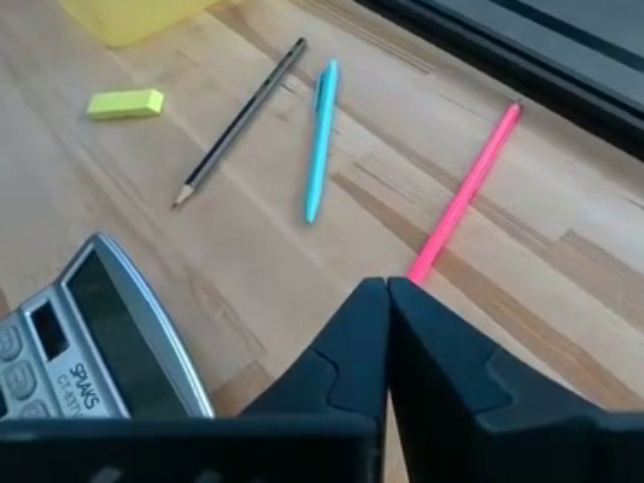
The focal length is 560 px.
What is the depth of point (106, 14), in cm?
41.5
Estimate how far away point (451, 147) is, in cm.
34.0
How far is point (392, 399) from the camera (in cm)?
9.4
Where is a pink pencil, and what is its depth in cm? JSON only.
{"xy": [458, 206], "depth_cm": 30.6}
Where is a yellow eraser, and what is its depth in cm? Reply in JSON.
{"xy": [113, 106], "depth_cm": 38.0}
